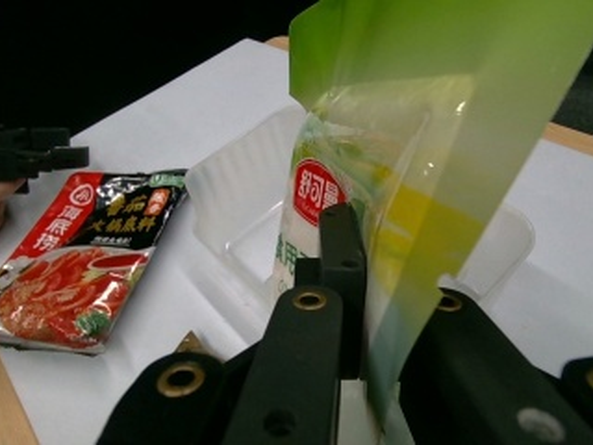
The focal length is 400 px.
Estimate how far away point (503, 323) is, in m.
0.296
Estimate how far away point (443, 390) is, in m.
0.060
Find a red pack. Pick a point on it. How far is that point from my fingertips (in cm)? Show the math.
Where the fingertips would meet: at (349, 253), depth ≈ 11.2 cm
Red pack: at (54, 295), depth ≈ 32.8 cm
Ahead = object depth - fingertip depth = 32.8 - 11.2 = 21.6 cm
Right of the fingertips ≈ -22.5 cm
Down from the fingertips ≈ 5.1 cm
Straight-line distance = √(ahead² + right² + down²) = √(21.6² + (-22.5)² + 5.1²) = 31.6 cm
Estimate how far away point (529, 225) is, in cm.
23.7
